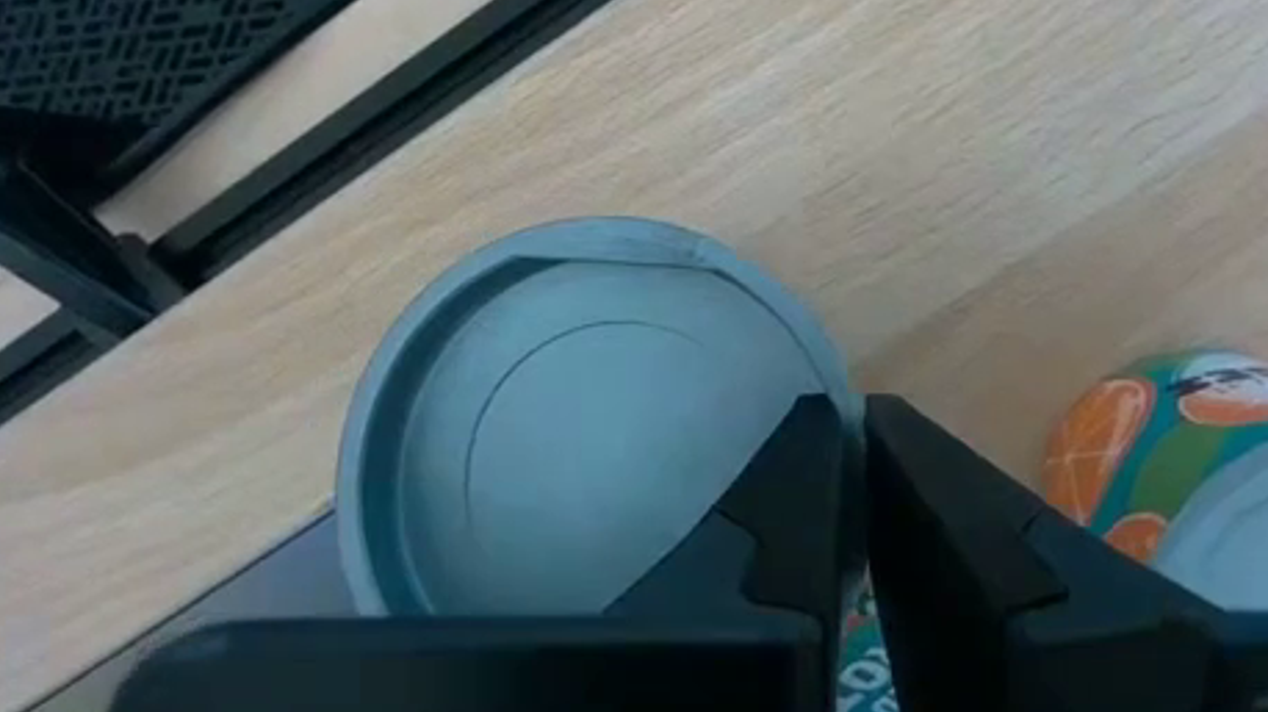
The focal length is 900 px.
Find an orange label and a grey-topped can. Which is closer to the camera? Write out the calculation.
Orange label: pixel (1100, 444), depth ≈ 16.0 cm
Grey-topped can: pixel (773, 339), depth ≈ 11.4 cm
Depths: 11.4 < 16.0
Answer: grey-topped can
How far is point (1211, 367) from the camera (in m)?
0.16
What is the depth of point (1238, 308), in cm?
17.5
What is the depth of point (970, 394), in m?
0.18
